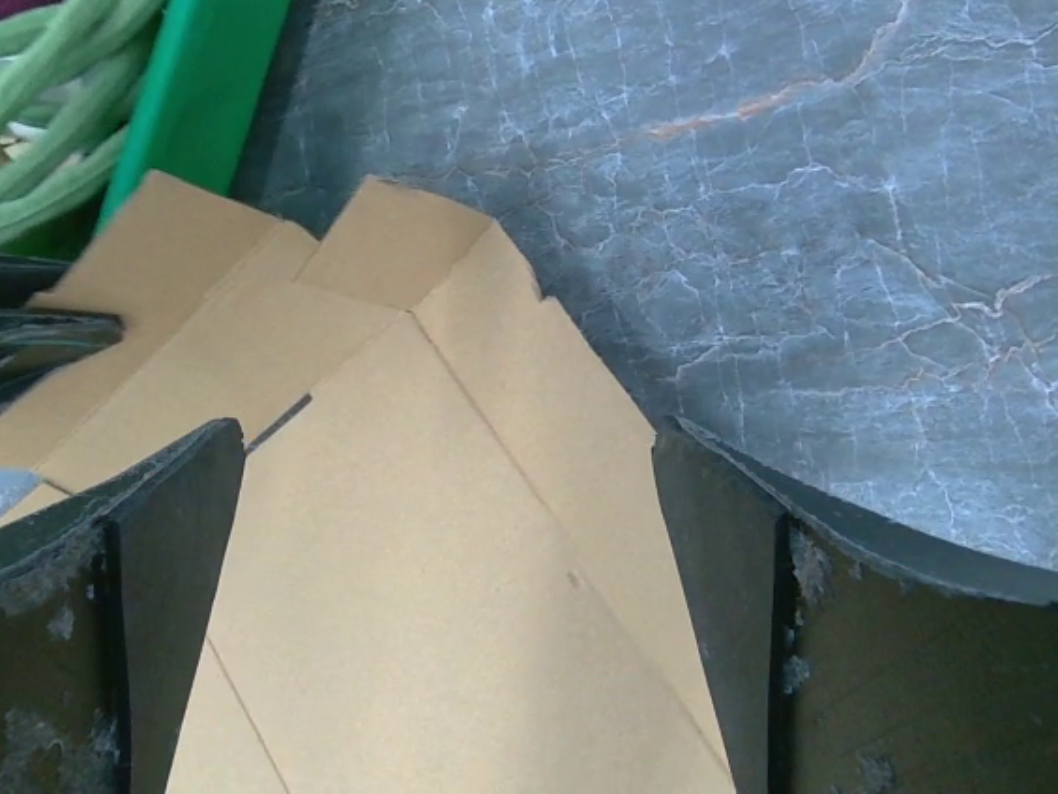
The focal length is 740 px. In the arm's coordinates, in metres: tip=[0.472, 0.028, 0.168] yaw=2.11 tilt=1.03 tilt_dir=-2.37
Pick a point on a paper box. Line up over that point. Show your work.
Paper box: at (452, 615)
Spot straight below the gripper: (583, 427)
Error right in the image ≈ -0.058 m
Error up in the image ≈ -0.078 m
Image right, in the arm's axes = (cos(yaw), sin(yaw)) = (cos(2.11), sin(2.11)) = (-0.513, 0.858)
Image up, in the arm's axes = (-sin(yaw), cos(yaw)) = (-0.858, -0.513)
Move = error right × image right + error up × image up = -0.058 × (-0.513, 0.858) + (-0.078) × (-0.858, -0.513) = (0.097, -0.010) m
Goal = tip + move = (0.472, 0.028) + (0.097, -0.010) = (0.569, 0.018) m
Length of the move = √(0.097² + (-0.010)²) = 0.098 m
Lined up to begin with (within 0.02 m)? 0.098 ≥ 0.02, so no
